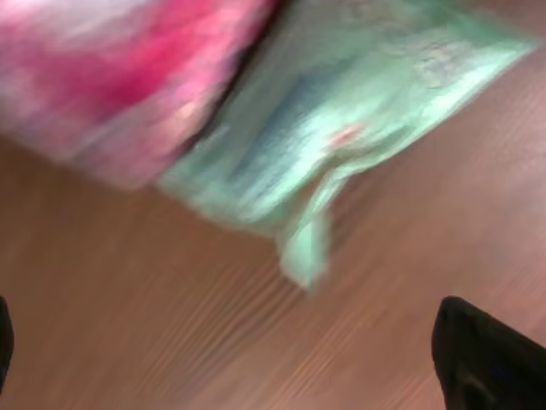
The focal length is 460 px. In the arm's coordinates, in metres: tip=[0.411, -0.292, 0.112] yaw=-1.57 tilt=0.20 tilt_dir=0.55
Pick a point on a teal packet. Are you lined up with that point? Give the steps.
Teal packet: at (379, 55)
Spot straight below the gripper: (240, 194)
Error right in the picture ≈ 0.045 m
Error up in the picture ≈ 0.052 m
Picture right, in the arm's axes = (cos(yaw), sin(yaw)) = (cos(-1.57), sin(-1.57)) = (0.001, -1.000)
Picture up, in the arm's axes = (-sin(yaw), cos(yaw)) = (1.000, 0.001)
Move = error right * picture right + error up * picture up = 0.045 * (0.001, -1.000) + 0.052 * (1.000, 0.001) = (0.052, -0.045) m
Target = tip + move = (0.411, -0.292) + (0.052, -0.045) = (0.463, -0.337) m
Length of the move = sqrt(0.052^2 + (-0.045)^2) = 0.069 m
Lined up (within 0.02 m)? 0.069 >= 0.02, so no
